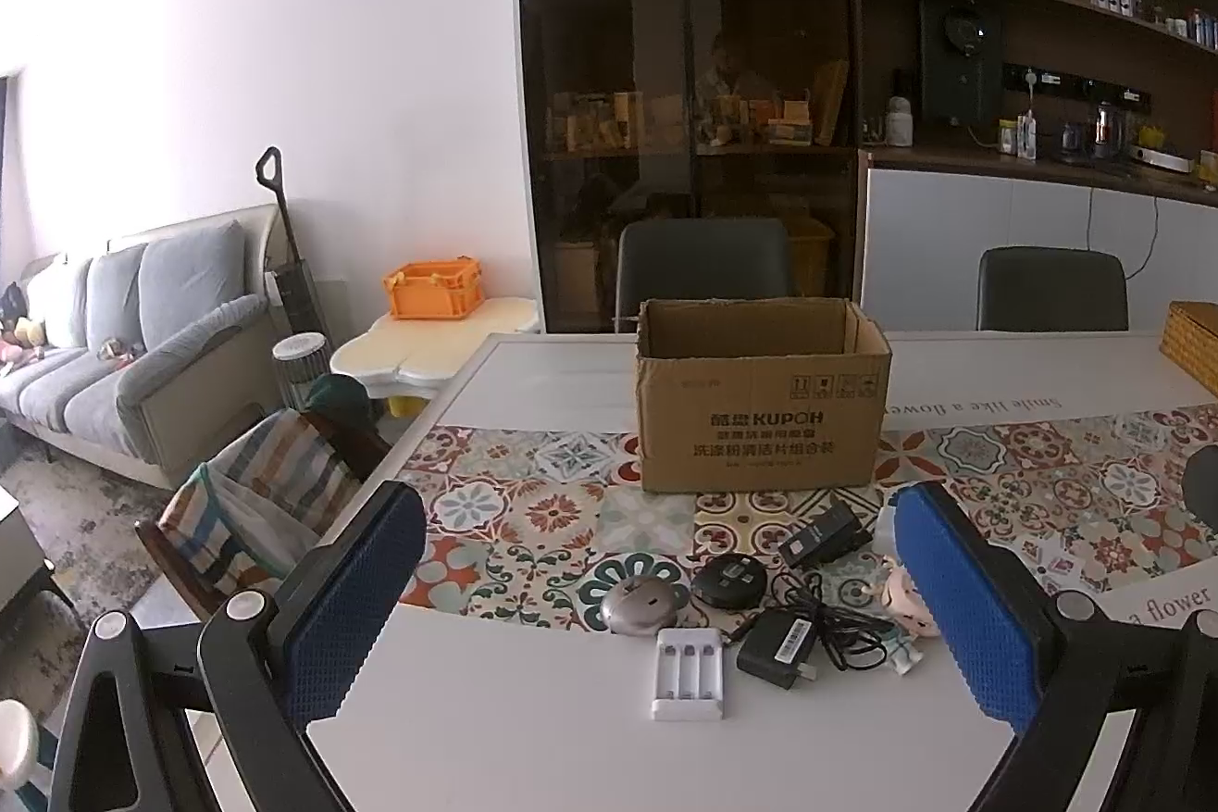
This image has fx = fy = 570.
[INFO] the white battery charger at x=688, y=674 → the open cardboard box at x=760, y=408 length: 24.0cm.
[INFO] width of the open cardboard box: 22.9cm.
[INFO] the black disc depth value: 40.3cm.
[INFO] closest between the open cardboard box and the white battery charger: The white battery charger.
[INFO] the black adapter range from camera: 33.6cm.
